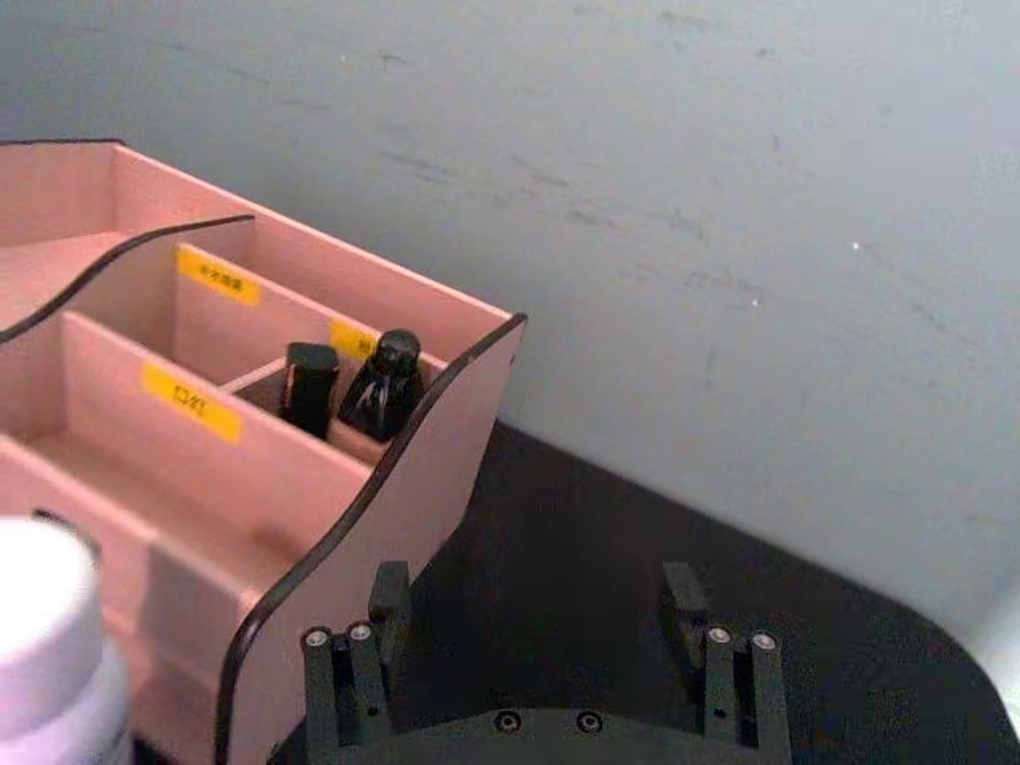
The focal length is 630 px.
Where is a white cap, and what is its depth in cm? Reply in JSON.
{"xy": [51, 612], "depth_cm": 11.4}
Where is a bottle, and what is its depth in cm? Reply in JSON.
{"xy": [384, 394], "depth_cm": 24.2}
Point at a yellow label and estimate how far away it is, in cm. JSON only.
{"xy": [161, 383], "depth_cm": 25.2}
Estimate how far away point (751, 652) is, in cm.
13.2
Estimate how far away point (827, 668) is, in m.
0.358
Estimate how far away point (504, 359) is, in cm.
30.4
